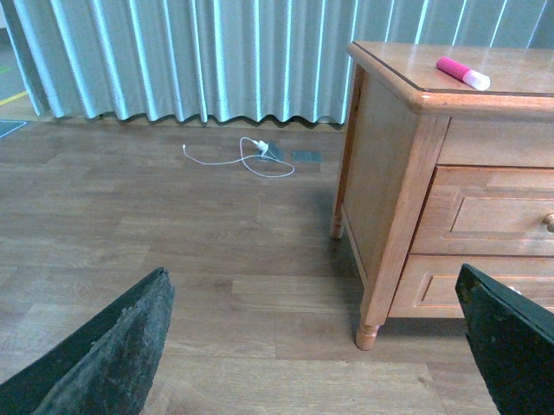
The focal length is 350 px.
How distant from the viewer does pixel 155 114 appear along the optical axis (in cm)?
166.0

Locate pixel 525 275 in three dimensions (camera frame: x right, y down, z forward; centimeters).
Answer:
(40.0, 10.2, 55.0)

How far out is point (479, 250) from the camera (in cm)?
52.0

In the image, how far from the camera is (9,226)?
0.986 meters

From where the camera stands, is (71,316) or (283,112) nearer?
(71,316)

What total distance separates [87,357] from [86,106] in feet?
6.102

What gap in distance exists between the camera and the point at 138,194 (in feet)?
3.781

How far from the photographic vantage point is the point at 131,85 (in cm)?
159.5

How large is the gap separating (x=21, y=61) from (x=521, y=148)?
1.903 meters

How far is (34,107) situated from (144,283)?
2001 millimetres

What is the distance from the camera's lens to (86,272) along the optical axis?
85.0 cm

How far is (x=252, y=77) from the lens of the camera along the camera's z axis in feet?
5.209

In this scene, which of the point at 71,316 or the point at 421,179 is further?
the point at 71,316

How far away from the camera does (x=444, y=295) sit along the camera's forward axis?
0.578 m

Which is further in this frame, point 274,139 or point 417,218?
point 274,139

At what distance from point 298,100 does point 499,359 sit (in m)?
1.707

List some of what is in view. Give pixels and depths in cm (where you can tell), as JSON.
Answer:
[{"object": "white cable", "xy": [238, 160]}, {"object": "pink marker", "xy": [461, 73], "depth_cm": 42.2}]

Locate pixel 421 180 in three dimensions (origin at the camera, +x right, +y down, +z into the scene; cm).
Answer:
(19.1, -4.2, 45.2)
